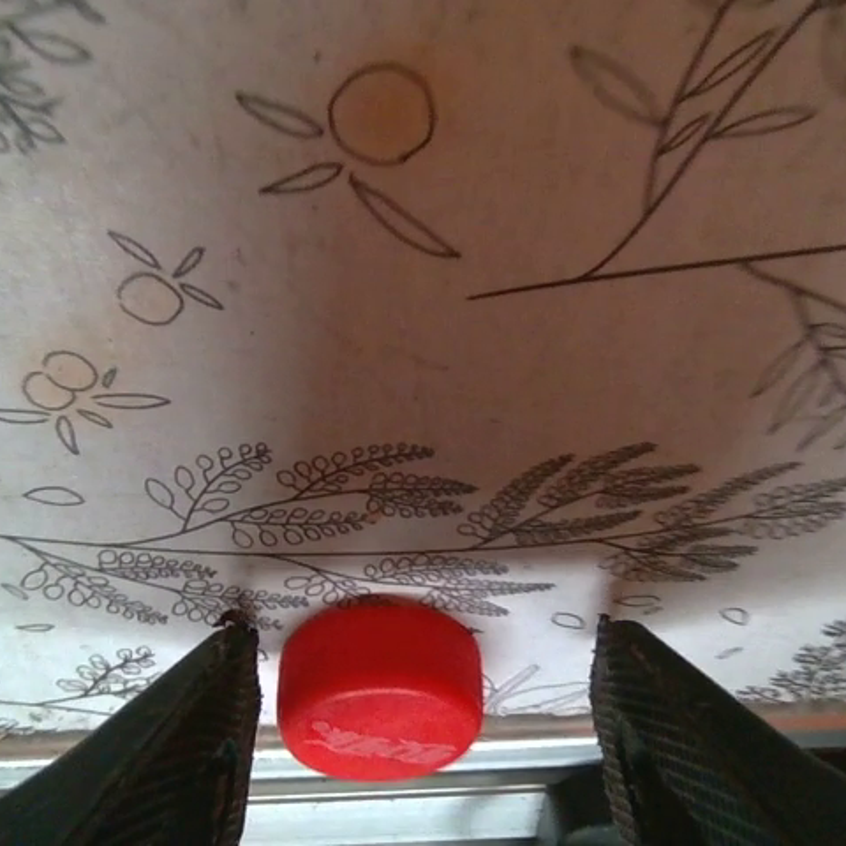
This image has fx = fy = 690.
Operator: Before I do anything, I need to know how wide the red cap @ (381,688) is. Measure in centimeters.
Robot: Around 2.9cm across.
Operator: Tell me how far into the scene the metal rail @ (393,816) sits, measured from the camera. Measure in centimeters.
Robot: Roughly 13.2cm.
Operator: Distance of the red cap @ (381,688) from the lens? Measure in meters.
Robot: Depth: 0.089m.
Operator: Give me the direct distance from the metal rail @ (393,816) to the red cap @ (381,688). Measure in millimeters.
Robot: 60mm
